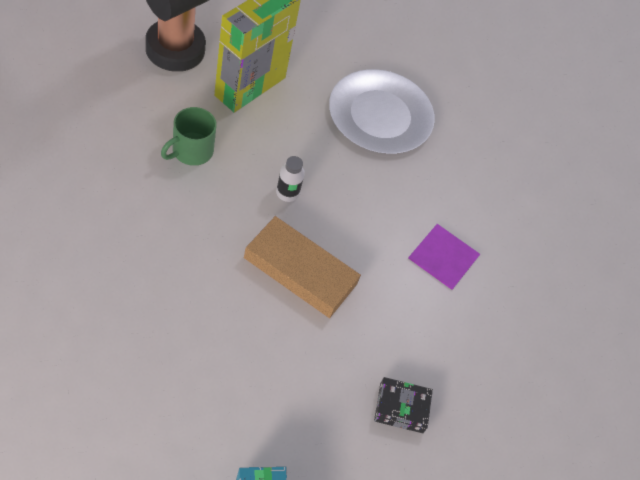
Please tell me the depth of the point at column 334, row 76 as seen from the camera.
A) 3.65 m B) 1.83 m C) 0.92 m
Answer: B) 1.83 m
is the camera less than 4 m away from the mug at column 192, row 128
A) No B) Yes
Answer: B) Yes
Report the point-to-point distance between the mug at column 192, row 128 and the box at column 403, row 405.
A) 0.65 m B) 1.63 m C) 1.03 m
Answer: A) 0.65 m
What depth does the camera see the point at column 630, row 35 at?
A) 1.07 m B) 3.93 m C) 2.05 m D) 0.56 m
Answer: C) 2.05 m
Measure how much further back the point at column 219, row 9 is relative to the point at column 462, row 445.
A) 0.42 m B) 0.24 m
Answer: A) 0.42 m
